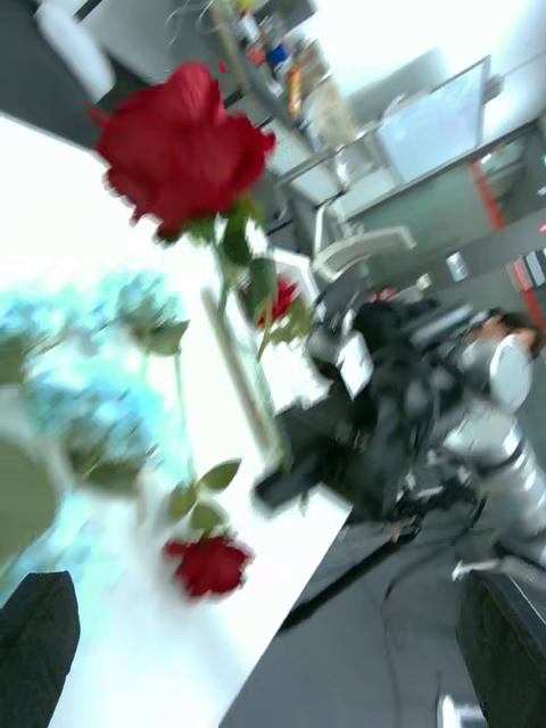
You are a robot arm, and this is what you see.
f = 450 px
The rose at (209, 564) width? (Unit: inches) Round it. Approx. 3 inches.
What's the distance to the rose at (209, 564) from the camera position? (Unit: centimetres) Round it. Approx. 46 centimetres.
